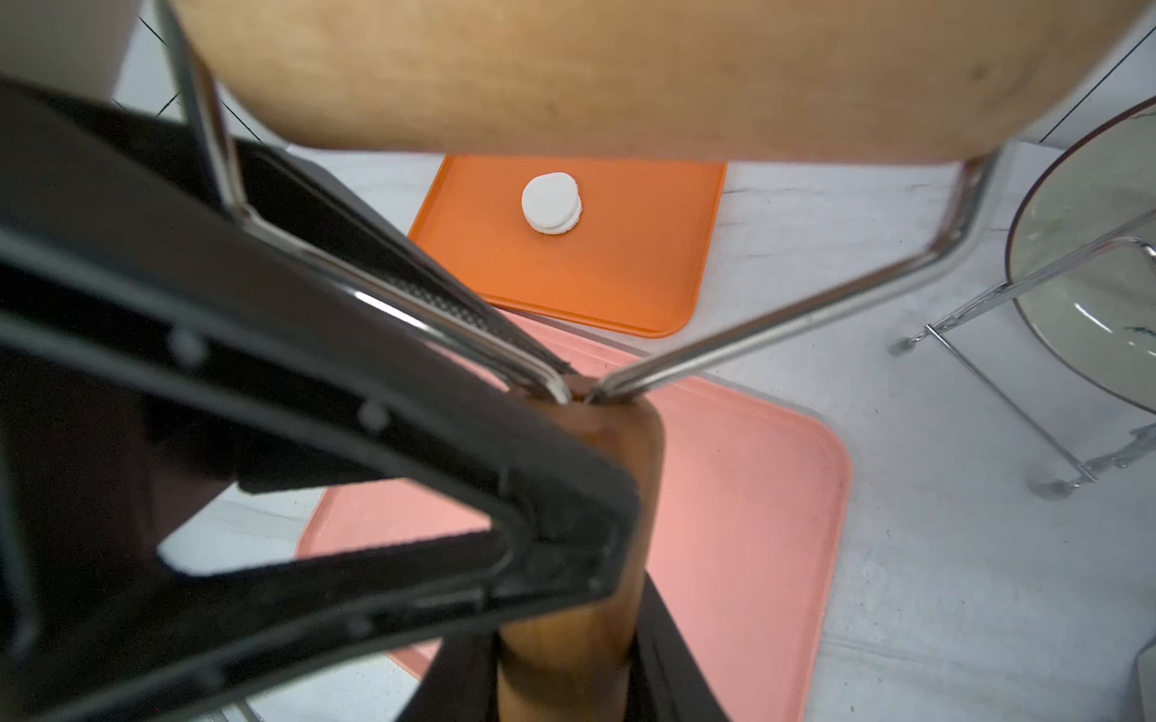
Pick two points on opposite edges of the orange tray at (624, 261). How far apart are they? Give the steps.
Actual span ≈ 32.3 cm
Edges: (425, 198), (708, 255)
Span in the image = sqrt((708 - 425)^2 + (255 - 198)^2) = 289 px
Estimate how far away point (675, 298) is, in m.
0.369
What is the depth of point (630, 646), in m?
0.071
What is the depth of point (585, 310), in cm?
38.3
